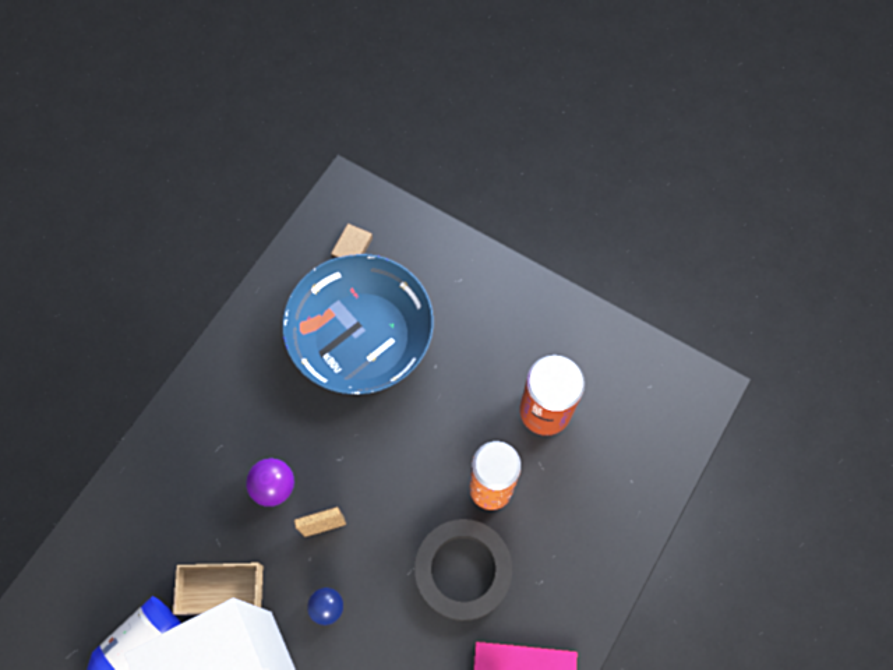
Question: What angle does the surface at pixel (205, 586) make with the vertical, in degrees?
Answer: roughly 90 degrees

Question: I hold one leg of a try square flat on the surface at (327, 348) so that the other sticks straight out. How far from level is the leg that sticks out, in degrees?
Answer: roughly 90 degrees

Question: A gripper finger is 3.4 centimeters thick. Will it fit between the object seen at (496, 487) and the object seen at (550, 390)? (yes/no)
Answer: yes

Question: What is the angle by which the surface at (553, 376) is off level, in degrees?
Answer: roughly 0 degrees

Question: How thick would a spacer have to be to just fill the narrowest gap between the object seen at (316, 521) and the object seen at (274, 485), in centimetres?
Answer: roughly 3.6 centimeters

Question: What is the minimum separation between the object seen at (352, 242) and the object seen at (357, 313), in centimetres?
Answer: roughly 2.3 centimeters

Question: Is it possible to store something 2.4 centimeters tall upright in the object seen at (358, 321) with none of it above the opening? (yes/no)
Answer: yes

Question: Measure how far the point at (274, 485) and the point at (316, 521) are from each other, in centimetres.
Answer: roughly 7.2 centimeters

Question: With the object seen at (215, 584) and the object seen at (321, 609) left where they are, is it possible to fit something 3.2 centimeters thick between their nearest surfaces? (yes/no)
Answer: yes

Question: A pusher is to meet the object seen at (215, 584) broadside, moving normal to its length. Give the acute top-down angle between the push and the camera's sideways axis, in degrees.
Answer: roughly 89 degrees

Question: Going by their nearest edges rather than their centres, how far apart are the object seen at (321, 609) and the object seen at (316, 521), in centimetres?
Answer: roughly 6.7 centimeters

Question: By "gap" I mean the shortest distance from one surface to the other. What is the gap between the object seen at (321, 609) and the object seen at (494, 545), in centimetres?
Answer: roughly 8.8 centimeters

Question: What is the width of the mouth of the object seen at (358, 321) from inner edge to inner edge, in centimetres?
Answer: roughly 18.5 centimeters

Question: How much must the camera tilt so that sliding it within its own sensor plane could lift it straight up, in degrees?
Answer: roughly 69 degrees

